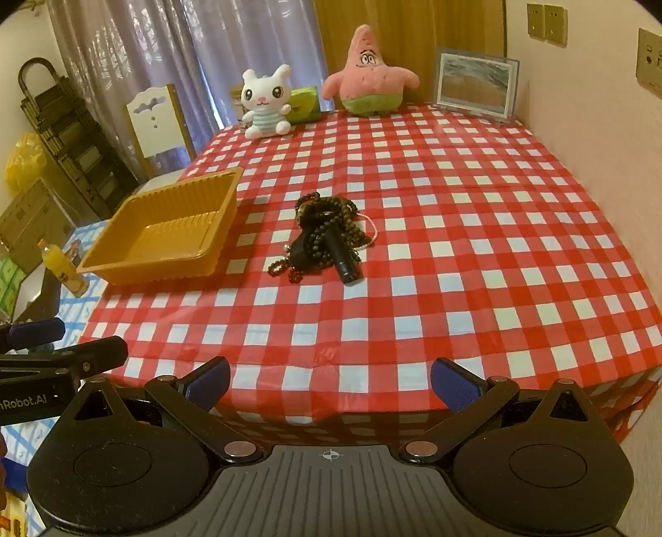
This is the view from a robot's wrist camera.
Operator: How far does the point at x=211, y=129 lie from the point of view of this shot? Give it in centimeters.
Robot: 161.8 cm
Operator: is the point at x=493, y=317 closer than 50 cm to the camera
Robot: yep
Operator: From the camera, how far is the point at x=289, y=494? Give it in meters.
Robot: 0.044 m
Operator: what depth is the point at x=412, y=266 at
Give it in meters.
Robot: 0.360 m
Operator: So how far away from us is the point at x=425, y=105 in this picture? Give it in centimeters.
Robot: 71.5 cm
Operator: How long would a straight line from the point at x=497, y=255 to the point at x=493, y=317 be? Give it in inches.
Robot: 3.8 in
